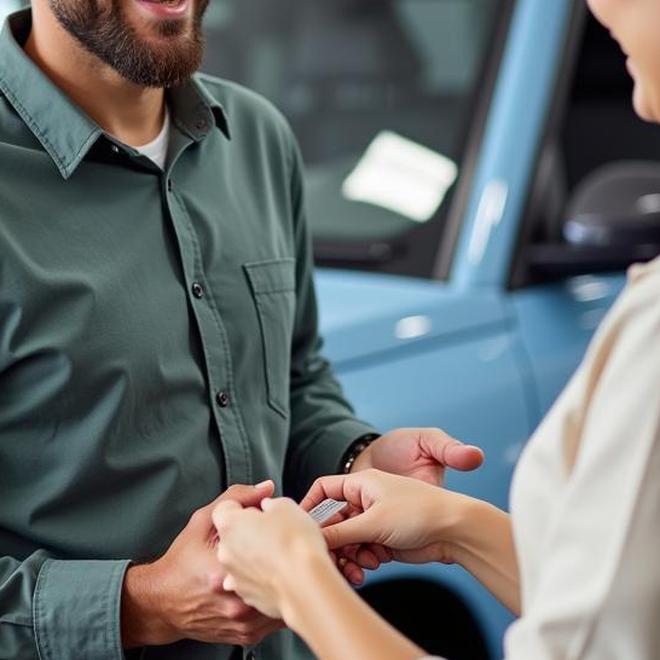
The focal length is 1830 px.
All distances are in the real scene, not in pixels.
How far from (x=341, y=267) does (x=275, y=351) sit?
999mm

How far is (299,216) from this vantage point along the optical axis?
85.7 inches

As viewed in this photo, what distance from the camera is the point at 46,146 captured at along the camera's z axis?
1.81 metres

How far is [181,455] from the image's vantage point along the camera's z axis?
183 cm

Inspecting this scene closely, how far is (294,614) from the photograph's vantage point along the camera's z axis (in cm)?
140

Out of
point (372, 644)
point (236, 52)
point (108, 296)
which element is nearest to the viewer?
point (372, 644)

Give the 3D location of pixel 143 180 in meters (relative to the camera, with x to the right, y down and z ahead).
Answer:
(-0.19, -0.16, 1.89)

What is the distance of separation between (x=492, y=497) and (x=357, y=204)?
613 mm

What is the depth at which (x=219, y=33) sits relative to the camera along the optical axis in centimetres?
346

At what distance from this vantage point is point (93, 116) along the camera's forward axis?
1.91 meters

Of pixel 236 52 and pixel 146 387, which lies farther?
pixel 236 52

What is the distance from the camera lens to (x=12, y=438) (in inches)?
68.3

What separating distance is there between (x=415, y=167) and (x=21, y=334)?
58.0 inches

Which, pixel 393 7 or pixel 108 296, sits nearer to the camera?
pixel 108 296

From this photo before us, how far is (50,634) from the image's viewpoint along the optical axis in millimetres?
1647

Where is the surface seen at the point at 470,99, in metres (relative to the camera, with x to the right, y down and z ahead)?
(0.24, -0.39, 3.10)

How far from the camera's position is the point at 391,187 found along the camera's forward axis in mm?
3099

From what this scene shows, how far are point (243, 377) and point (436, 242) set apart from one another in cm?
109

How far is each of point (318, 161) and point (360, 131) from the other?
0.09 m

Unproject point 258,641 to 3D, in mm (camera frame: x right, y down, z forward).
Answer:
(-66, 283, 1679)

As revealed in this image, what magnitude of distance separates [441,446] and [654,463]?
77cm

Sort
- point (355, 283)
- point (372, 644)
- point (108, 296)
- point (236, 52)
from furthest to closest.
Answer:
1. point (236, 52)
2. point (355, 283)
3. point (108, 296)
4. point (372, 644)

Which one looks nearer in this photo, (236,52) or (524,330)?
(524,330)
